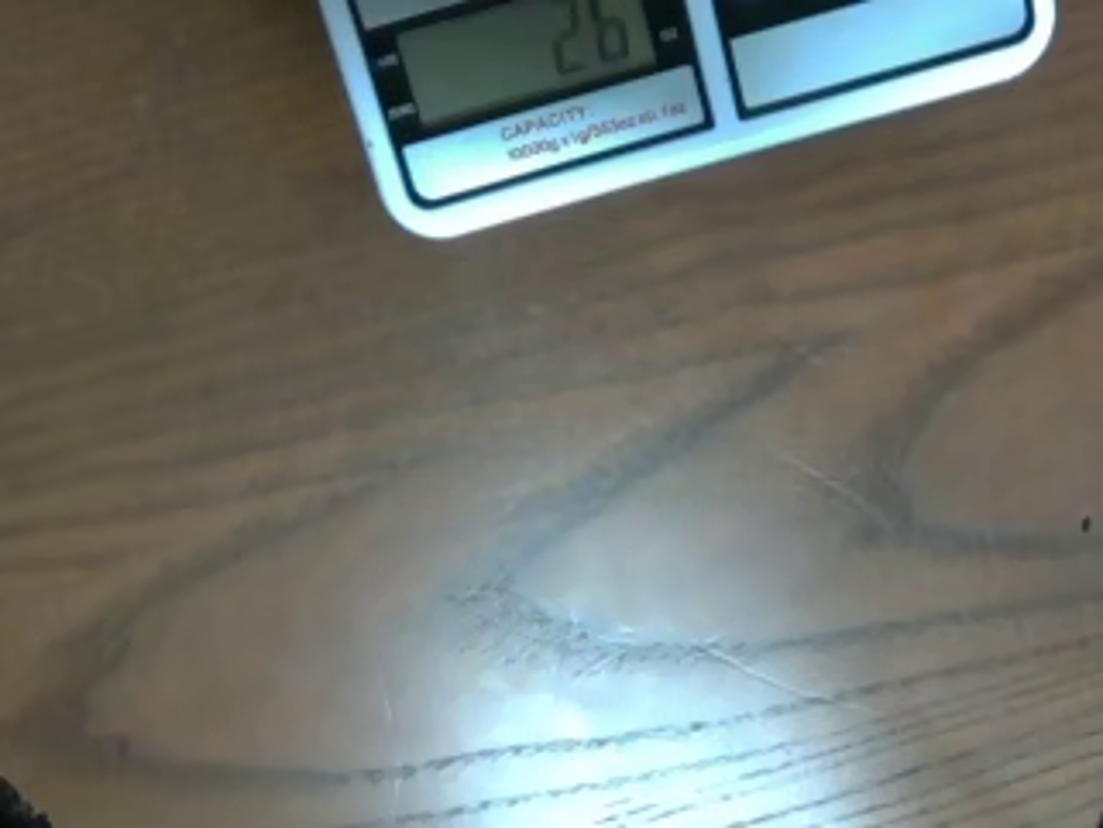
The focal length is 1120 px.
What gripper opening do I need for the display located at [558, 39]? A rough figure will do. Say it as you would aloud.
Two centimetres.

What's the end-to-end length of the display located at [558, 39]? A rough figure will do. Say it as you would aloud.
Five centimetres.

